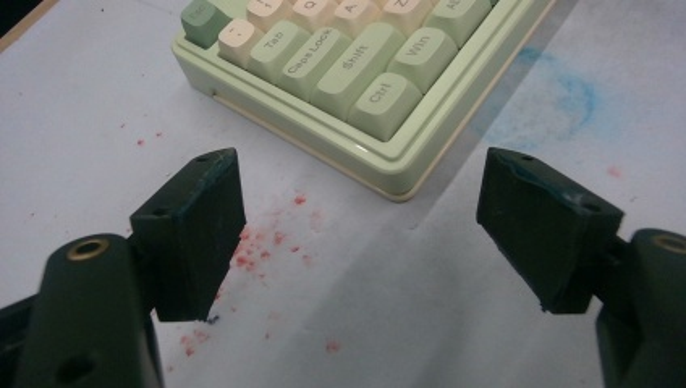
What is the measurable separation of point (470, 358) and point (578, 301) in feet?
0.129

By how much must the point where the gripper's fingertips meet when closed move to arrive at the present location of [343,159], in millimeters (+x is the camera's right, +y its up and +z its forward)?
(-5, 9, 24)

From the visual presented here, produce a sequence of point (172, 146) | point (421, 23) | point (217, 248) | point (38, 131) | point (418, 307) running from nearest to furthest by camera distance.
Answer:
point (217, 248), point (418, 307), point (421, 23), point (172, 146), point (38, 131)

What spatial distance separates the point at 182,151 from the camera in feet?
0.590

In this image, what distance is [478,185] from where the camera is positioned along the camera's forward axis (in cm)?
12.6

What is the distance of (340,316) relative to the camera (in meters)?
0.120

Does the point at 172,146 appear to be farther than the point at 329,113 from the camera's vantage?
Yes

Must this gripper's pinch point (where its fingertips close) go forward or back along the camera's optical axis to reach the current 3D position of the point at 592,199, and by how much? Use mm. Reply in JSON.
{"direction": "back", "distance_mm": 34}

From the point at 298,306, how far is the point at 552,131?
11.2 cm

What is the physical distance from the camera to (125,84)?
0.223m

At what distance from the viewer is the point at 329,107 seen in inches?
5.09

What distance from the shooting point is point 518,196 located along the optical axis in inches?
3.44

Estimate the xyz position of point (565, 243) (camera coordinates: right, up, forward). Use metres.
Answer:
(0.047, -0.010, 0.074)

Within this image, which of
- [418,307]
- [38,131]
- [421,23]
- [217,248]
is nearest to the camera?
[217,248]

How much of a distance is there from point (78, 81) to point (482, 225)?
0.278 meters

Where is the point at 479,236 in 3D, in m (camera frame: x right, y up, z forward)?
(0.046, -0.014, 0.118)

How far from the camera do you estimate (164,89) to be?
20.8 cm

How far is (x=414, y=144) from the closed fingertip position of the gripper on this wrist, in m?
0.025

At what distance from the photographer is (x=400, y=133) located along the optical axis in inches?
4.70

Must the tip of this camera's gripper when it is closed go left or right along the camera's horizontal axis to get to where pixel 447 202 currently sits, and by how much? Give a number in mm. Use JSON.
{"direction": "right", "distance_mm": 33}

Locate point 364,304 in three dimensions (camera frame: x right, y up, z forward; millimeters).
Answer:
(7, -38, 120)

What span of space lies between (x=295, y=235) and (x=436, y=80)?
7.9cm

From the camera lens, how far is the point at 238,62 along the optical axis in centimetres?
15.3

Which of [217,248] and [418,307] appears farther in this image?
[418,307]

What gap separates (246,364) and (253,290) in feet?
0.085

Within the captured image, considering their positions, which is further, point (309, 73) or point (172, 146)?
point (172, 146)
